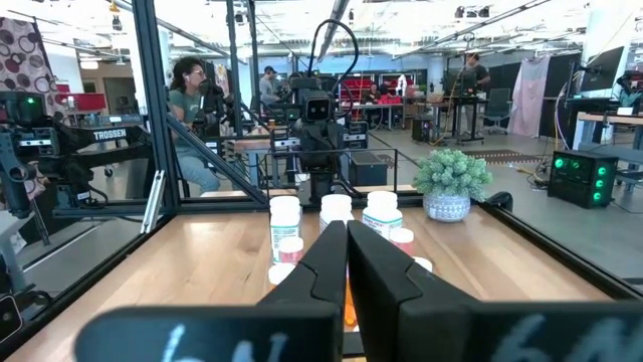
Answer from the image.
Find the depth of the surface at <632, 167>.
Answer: 11.6 feet
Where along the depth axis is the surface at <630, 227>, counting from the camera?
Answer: 8.6 feet
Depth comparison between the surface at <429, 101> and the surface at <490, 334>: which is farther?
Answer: the surface at <429, 101>
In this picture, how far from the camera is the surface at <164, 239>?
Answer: 2.1 feet
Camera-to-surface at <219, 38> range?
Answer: 13.8 feet
